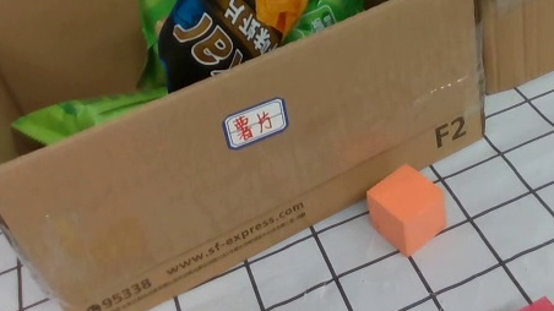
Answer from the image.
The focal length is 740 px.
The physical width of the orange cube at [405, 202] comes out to 5.0 cm.
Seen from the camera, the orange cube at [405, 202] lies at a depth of 47.0 cm.
